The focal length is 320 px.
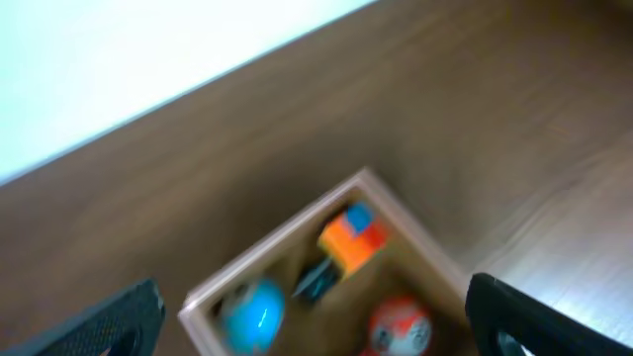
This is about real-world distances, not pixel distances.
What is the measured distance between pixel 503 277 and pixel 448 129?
8.04 inches

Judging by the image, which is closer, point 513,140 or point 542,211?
point 542,211

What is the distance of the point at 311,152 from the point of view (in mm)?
418

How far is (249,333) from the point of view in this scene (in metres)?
0.28

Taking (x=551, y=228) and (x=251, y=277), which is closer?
(x=251, y=277)

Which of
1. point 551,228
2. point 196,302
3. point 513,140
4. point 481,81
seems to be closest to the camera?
point 196,302

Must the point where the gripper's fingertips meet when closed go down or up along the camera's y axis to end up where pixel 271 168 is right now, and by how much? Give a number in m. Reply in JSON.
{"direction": "up", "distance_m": 0.046}

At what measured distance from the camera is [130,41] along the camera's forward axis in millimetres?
340

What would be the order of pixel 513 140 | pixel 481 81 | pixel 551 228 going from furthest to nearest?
pixel 481 81 > pixel 513 140 > pixel 551 228

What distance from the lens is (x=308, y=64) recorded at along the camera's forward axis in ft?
1.58

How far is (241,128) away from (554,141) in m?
0.44

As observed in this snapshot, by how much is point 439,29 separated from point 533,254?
38.0 cm

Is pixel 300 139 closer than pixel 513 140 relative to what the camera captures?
Yes

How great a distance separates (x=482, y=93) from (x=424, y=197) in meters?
0.21

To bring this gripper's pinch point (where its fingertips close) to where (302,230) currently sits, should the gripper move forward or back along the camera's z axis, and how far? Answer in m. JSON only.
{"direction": "forward", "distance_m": 0.209}

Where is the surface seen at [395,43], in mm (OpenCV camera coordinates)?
(125, -218, 515)

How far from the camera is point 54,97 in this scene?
0.34 m

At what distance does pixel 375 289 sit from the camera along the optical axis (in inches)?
13.86

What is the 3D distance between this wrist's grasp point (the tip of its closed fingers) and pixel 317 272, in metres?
0.23

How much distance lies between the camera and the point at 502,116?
0.47m

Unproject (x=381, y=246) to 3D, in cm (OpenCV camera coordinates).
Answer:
(6.4, 6.8, 32.2)

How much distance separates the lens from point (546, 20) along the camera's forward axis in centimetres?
57.1

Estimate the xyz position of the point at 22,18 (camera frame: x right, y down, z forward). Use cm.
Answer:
(-24.8, -13.5, 26.8)

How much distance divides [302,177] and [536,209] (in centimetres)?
30.5

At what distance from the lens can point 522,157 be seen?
44.2 centimetres

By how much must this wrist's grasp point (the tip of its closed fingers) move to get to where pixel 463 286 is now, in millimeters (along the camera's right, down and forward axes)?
(124, 57, 174)

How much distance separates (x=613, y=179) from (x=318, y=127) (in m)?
0.41
